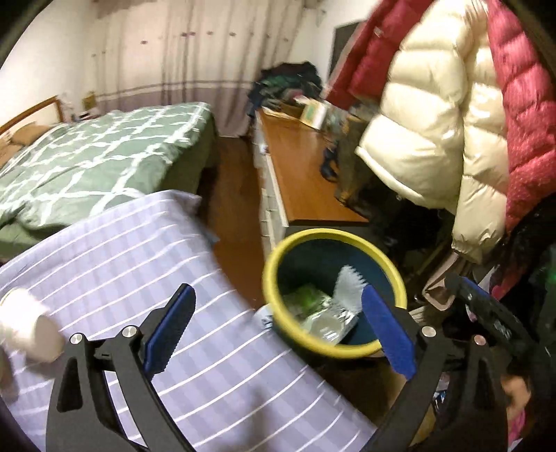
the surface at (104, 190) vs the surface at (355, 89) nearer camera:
surface at (355, 89)
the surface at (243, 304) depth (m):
0.210
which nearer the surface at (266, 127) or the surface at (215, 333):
surface at (215, 333)
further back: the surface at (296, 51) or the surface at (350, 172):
surface at (296, 51)
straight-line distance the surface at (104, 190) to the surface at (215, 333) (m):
0.701
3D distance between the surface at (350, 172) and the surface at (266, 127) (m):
0.875
